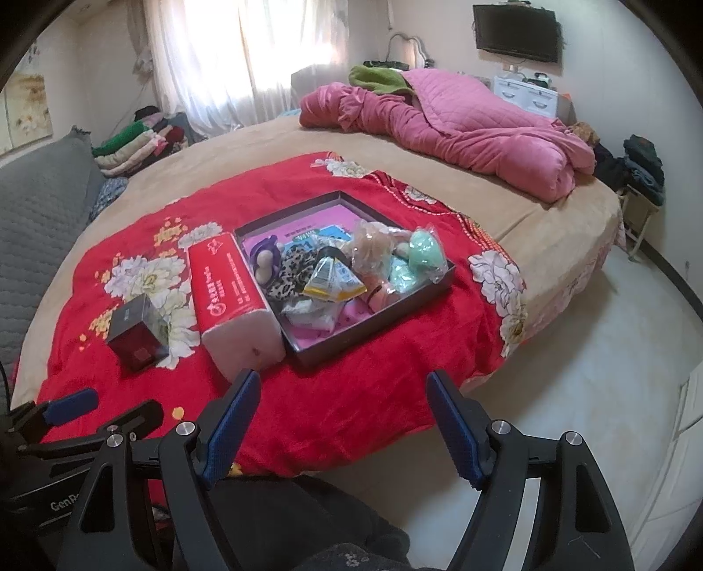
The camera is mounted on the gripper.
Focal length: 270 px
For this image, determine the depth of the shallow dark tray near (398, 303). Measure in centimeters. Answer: 29.4 cm
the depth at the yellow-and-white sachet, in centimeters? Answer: 28.5 cm
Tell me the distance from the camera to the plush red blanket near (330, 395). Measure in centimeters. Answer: 26.3 cm
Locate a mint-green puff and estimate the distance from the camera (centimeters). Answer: (424, 248), 30.4 cm
